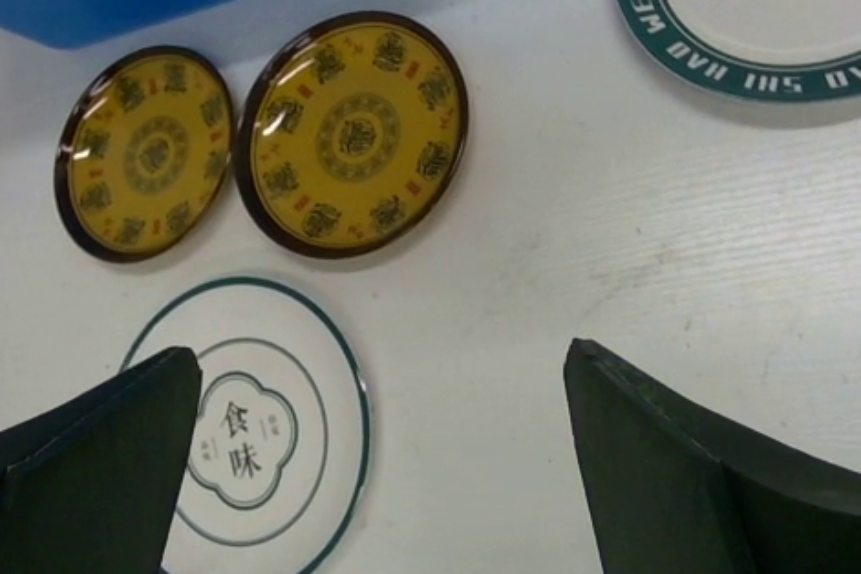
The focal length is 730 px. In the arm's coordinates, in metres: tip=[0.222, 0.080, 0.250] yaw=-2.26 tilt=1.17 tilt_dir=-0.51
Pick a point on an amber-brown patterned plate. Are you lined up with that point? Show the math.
Amber-brown patterned plate: pixel (355, 117)
Spot straight below the gripper: (577, 416)
Gap right in the image ~ -0.116 m
Gap up in the image ~ 0.177 m
Image right, in the arm's axes = (cos(yaw), sin(yaw)) = (cos(-2.26), sin(-2.26)) = (-0.636, -0.772)
Image up, in the arm's axes = (-sin(yaw), cos(yaw)) = (0.772, -0.636)
Move = gap right * image right + gap up * image up = -0.116 * (-0.636, -0.772) + 0.177 * (0.772, -0.636) = (0.210, -0.023) m
Goal = tip + move = (0.222, 0.080) + (0.210, -0.023) = (0.432, 0.057) m
Length of the move = sqrt(0.210**2 + (-0.023)**2) = 0.211 m
Lined up (within 0.02 m)? 0.211 >= 0.02, so no
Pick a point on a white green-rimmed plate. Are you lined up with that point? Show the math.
White green-rimmed plate: pixel (278, 461)
Spot straight below the gripper: (577, 416)
Gap right in the image ~ -0.170 m
Gap up in the image ~ -0.021 m
Image right, in the arm's axes = (cos(yaw), sin(yaw)) = (cos(-2.26), sin(-2.26)) = (-0.636, -0.772)
Image up, in the arm's axes = (-sin(yaw), cos(yaw)) = (0.772, -0.636)
Move = gap right * image right + gap up * image up = -0.170 * (-0.636, -0.772) + (-0.021) * (0.772, -0.636) = (0.092, 0.145) m
Goal = tip + move = (0.222, 0.080) + (0.092, 0.145) = (0.314, 0.225) m
Length of the move = sqrt(0.092**2 + 0.145**2) = 0.172 m
Lined up (within 0.02 m)? 0.172 >= 0.02, so no
